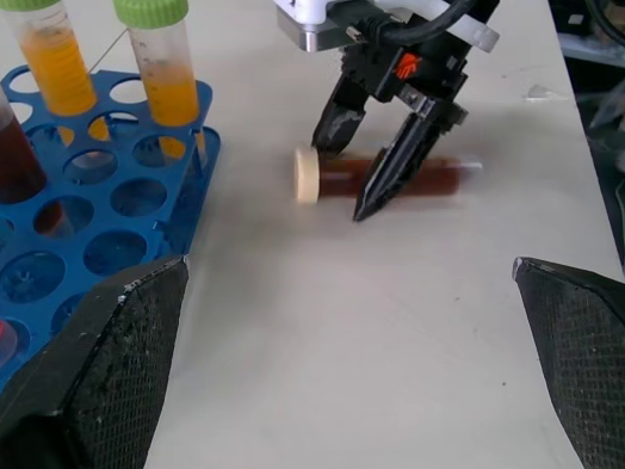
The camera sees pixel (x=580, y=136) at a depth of 37 cm.
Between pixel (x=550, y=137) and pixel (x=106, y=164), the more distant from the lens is pixel (x=550, y=137).
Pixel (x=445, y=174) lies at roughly 29 cm from the camera.
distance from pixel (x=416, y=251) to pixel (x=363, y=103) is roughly 10 cm
